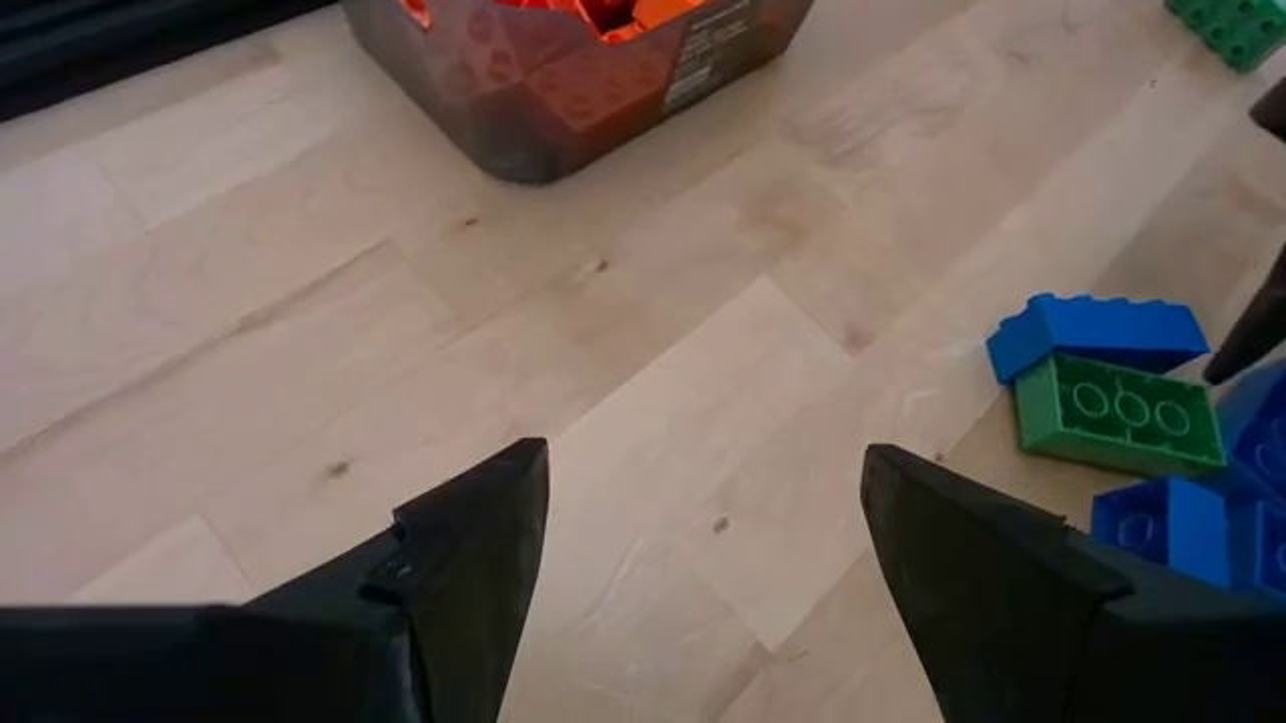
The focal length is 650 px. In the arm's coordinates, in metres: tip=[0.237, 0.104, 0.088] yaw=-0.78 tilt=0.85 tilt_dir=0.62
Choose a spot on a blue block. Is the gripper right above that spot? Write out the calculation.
Blue block: pixel (1140, 334)
Going straight down, the gripper lands at: (618, 584)
Error right in the picture ≈ 0.184 m
Error up in the picture ≈ 0.087 m
Picture right, in the arm's axes = (cos(yaw), sin(yaw)) = (cos(-0.78), sin(-0.78)) = (0.711, -0.703)
Picture up, in the arm's axes = (-sin(yaw), cos(yaw)) = (0.703, 0.711)
Move = error right × picture right + error up × picture up = 0.184 × (0.711, -0.703) + 0.087 × (0.703, 0.711) = (0.192, -0.067) m
Goal = tip + move = (0.237, 0.104) + (0.192, -0.067) = (0.429, 0.037) m
Length of the move = √(0.192² + (-0.067)²) = 0.203 m
Lined up (within 0.02 m)? 0.203 ≥ 0.02, so no
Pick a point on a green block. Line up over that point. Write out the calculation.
Green block: pixel (1118, 418)
Going straight down, the gripper lands at: (618, 584)
Error right in the picture ≈ 0.175 m
Error up in the picture ≈ 0.058 m
Picture right, in the arm's axes = (cos(yaw), sin(yaw)) = (cos(-0.78), sin(-0.78)) = (0.711, -0.703)
Picture up, in the arm's axes = (-sin(yaw), cos(yaw)) = (0.703, 0.711)
Move = error right × picture right + error up × picture up = 0.175 × (0.711, -0.703) + 0.058 × (0.703, 0.711) = (0.165, -0.082) m
Goal = tip + move = (0.237, 0.104) + (0.165, -0.082) = (0.402, 0.022) m
Length of the move = √(0.165² + (-0.082)²) = 0.184 m
Lined up already (within 0.02 m)? 0.184 ≥ 0.02, so no
